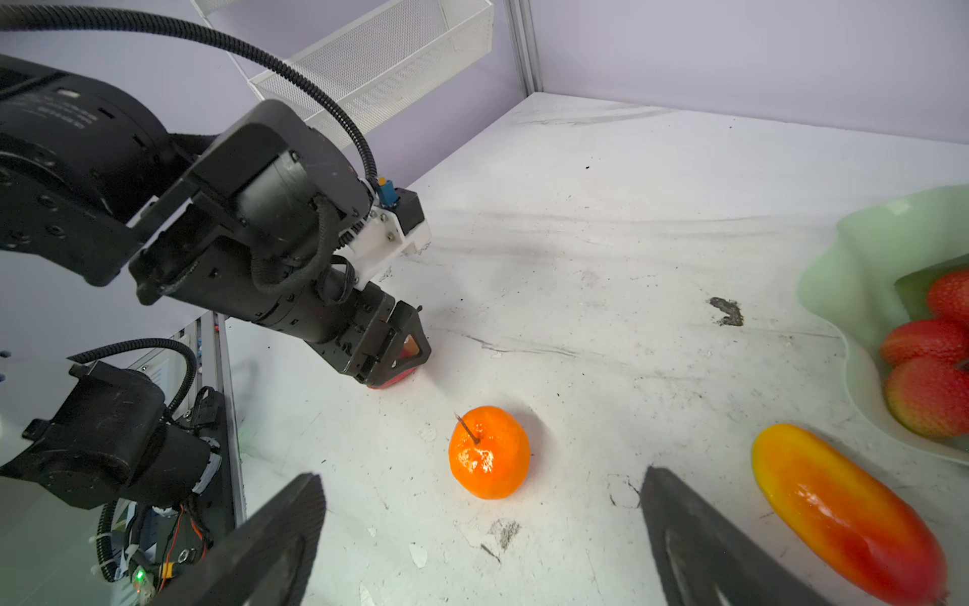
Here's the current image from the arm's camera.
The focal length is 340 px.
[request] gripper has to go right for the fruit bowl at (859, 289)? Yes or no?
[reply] yes
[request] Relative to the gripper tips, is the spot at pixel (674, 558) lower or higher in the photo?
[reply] lower
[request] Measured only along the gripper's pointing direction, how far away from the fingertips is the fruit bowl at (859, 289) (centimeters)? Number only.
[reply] 14.4
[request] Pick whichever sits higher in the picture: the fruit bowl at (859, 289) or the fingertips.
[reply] the fruit bowl at (859, 289)
